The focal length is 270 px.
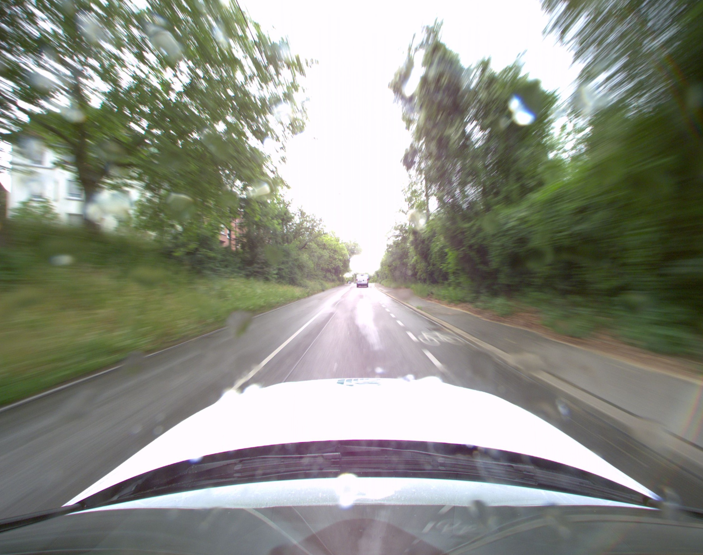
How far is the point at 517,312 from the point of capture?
801 centimetres

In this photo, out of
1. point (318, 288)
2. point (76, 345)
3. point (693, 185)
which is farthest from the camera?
point (318, 288)

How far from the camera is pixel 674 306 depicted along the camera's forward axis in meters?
4.74

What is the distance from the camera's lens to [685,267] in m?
3.63

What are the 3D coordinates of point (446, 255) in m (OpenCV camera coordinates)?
(4.68, -1.06, 13.10)

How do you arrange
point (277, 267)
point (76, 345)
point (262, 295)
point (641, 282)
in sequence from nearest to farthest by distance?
point (641, 282) < point (76, 345) < point (262, 295) < point (277, 267)

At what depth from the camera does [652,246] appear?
14.2 feet

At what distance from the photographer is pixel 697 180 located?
11.2 feet

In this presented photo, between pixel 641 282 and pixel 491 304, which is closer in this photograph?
pixel 641 282

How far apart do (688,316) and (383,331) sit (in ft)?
18.7

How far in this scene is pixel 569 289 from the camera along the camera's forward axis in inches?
301

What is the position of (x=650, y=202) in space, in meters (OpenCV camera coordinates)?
(4.62, -1.13, 4.07)

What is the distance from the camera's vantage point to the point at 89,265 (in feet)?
31.7

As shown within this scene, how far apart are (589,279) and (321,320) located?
793 cm

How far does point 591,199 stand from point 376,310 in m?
8.69

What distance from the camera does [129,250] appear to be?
1228 centimetres

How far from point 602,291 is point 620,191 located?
3046 millimetres

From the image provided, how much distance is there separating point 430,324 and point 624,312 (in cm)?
444

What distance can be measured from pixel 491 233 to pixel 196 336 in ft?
33.6

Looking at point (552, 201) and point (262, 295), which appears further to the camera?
point (262, 295)

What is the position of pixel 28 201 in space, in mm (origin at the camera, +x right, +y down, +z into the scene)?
(-30029, -6954, 25259)

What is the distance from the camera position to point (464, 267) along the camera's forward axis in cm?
1231

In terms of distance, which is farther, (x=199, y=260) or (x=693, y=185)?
(x=199, y=260)
